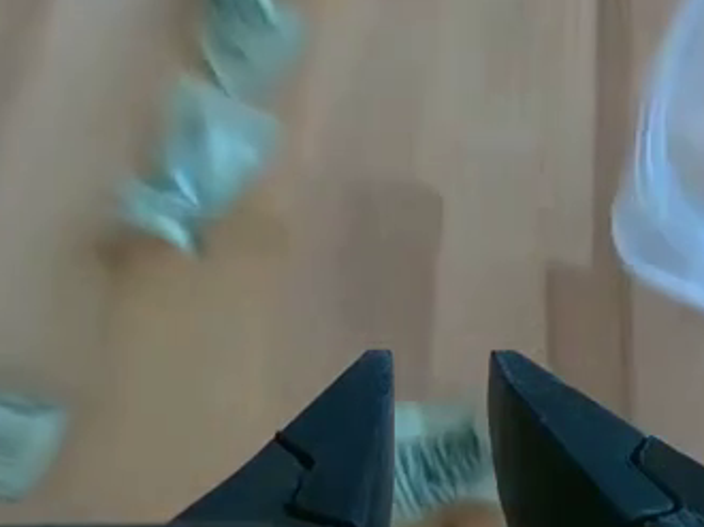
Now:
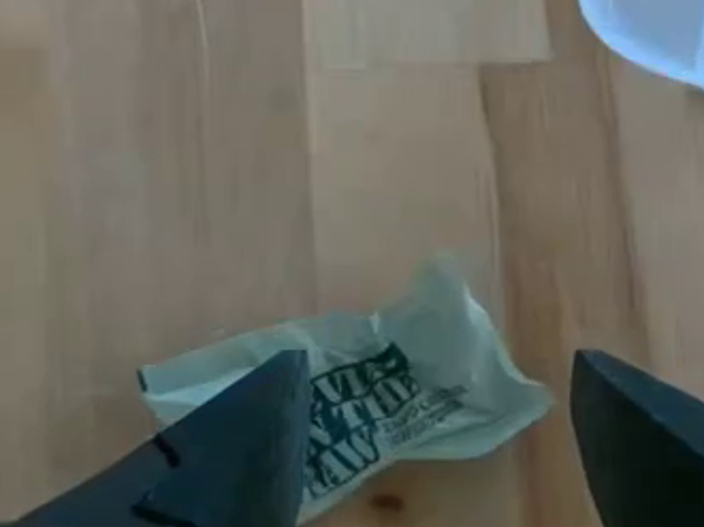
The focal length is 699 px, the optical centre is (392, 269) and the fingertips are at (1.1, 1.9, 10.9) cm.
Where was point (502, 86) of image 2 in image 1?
[560, 279]
